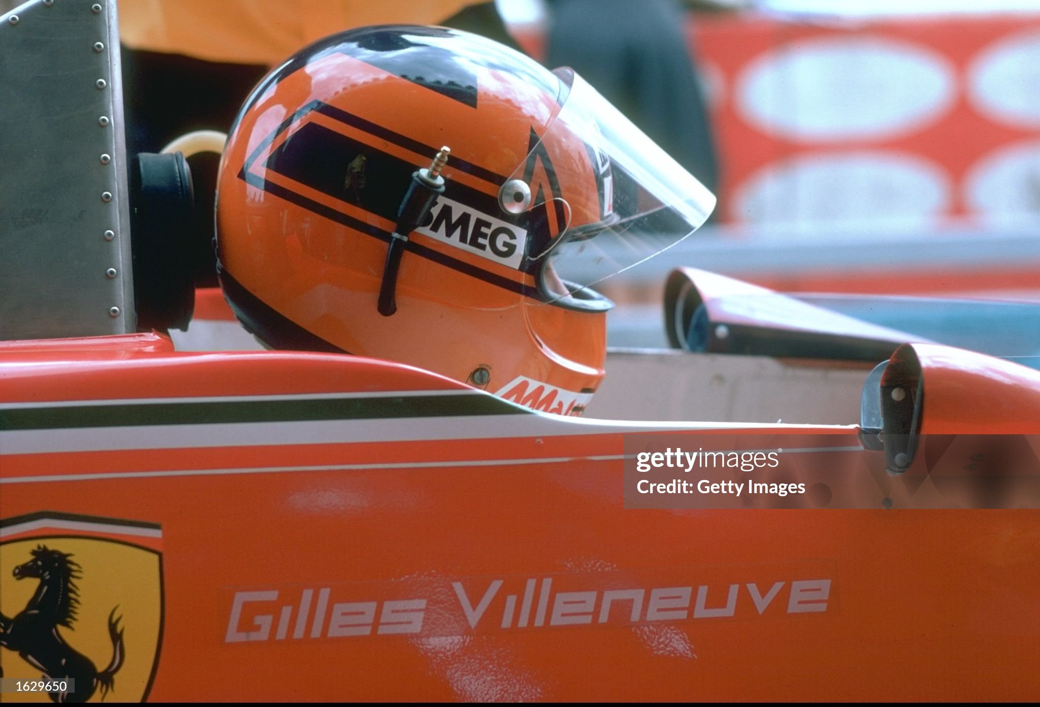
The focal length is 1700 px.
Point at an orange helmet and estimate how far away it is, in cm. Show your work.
Pixel: (449, 217)
Opposite edges: (221, 175), (686, 234)
Span in the image = √((686 − 221)² + (234 − 175)²) = 469 px
Actual span ≈ 33.2 cm
Depth = focal length × actual span ÷ span in the image = 1700 × 33.2 ÷ 469 = 120.3 cm
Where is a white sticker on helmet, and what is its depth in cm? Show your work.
Pixel: (475, 232)
Opposite edges: (429, 214), (524, 251)
Span in the image = √((524 − 429)² + (251 − 214)²) = 102 px
Actual span ≈ 7.1 cm
Depth = focal length × actual span ÷ span in the image = 1700 × 7.1 ÷ 102 = 118.3 cm
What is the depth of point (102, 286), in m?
1.166
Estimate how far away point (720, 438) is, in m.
1.086
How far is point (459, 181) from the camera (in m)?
1.189
